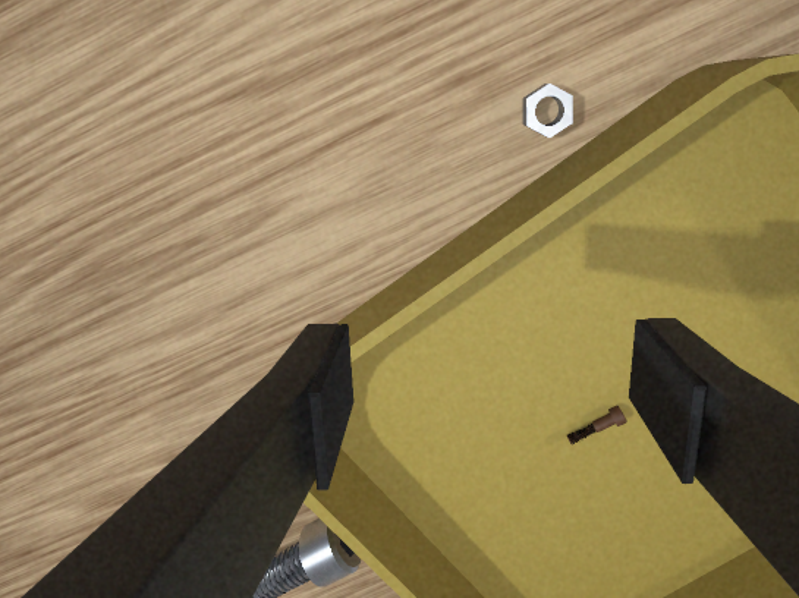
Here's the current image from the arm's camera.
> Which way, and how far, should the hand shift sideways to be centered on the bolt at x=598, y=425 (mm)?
68 mm right
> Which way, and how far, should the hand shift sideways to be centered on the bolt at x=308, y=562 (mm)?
77 mm left
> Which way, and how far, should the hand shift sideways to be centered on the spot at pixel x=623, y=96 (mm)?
68 mm right
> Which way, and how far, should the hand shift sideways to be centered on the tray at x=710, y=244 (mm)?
114 mm right
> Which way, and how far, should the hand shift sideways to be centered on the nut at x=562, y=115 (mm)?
40 mm right
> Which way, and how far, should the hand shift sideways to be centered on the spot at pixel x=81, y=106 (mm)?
164 mm left
